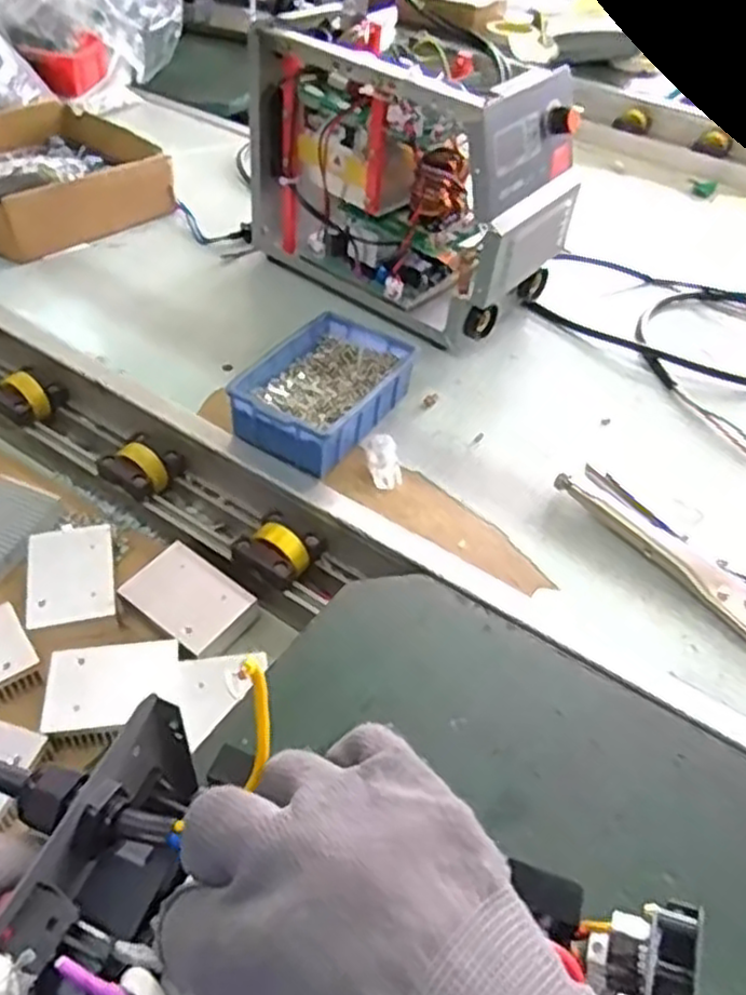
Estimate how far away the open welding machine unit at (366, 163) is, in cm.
74.0
